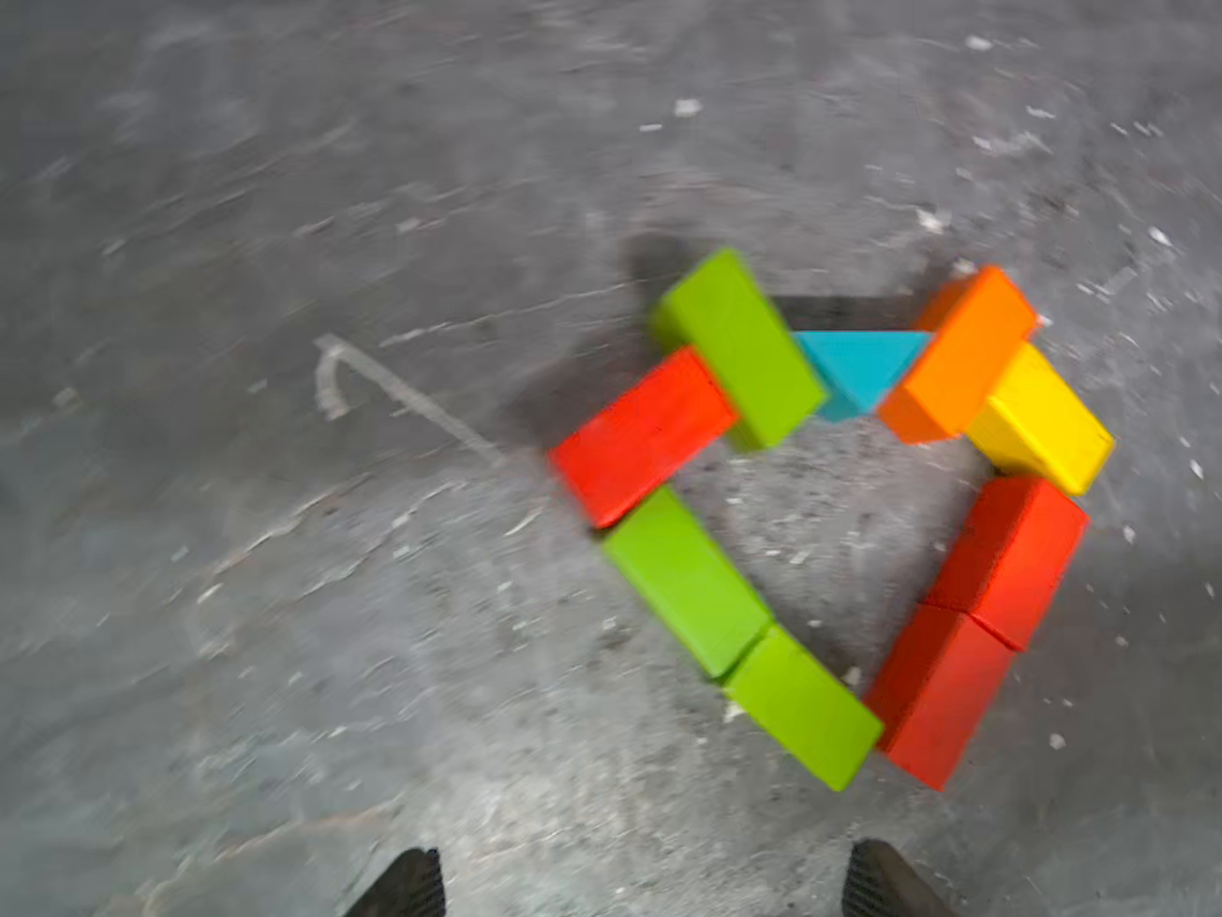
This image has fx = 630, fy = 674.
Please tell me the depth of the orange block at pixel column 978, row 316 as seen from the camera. 23.4 cm
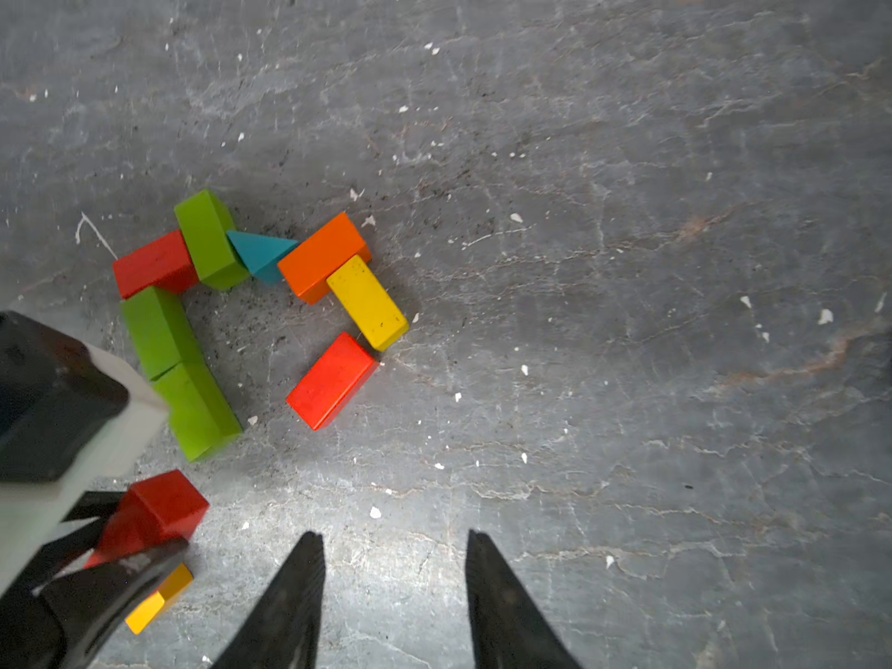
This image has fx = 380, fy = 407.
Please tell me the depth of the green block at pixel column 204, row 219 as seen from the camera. 27.7 cm
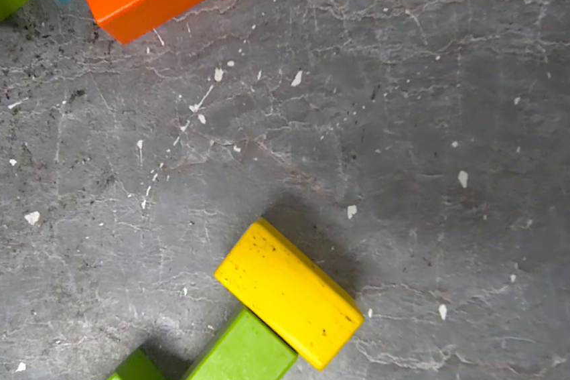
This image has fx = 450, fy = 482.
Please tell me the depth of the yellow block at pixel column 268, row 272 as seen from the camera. 18.6 cm
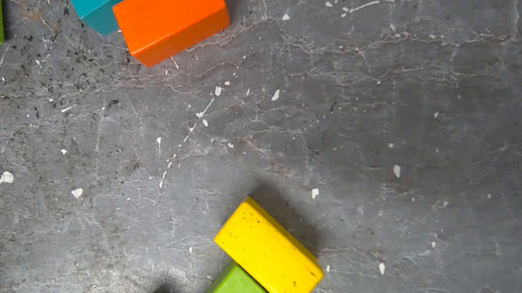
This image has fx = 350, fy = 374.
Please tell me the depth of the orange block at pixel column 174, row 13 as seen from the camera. 19.5 cm
